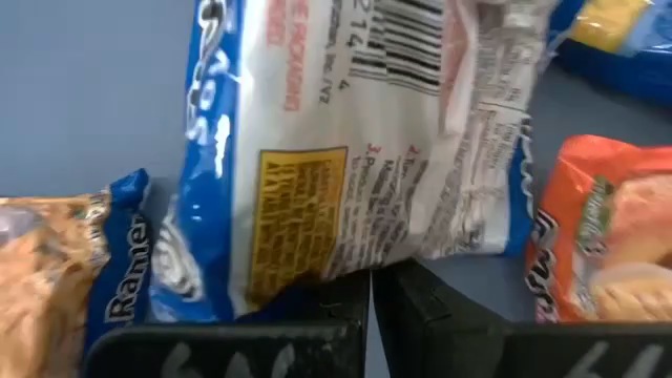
Estimate the camera's range to pixel <448, 182>. Roughly is fine. Reply in plain English.
Answer:
In this image, the depth of pixel <448, 182> is roughly 3 inches.
Give the depth of pixel <44, 162> relative to the camera. Roughly is fine. Reply in plain English.
Answer:
Looking through the camera, pixel <44, 162> is about 5 inches away.
Please estimate how far pixel <377, 258> lies from pixel <156, 114>. Roughly is fine. Reply in plain English.
Answer:
Between pixel <377, 258> and pixel <156, 114>, the distance is 4 inches.
Please tell me the depth of pixel <156, 114> as seen from the camera. Roughly is fine. Reply in plain English.
Answer:
From the look of it, pixel <156, 114> is 5 inches from the camera.
Does the gap between the lens and pixel <72, 294> exceed 2 inches?
Answer:
yes
Which object lies further away from the lens, pixel <417, 181> or pixel <45, 74>? Reply in plain English.
Answer:
Of pixel <417, 181> and pixel <45, 74>, the one with the larger depth is pixel <45, 74>.
Checking: how far is pixel <377, 258> from my camera right now? Roughly is fine. Reply in plain English.
Answer:
Measured from the camera, pixel <377, 258> is 3 inches away.
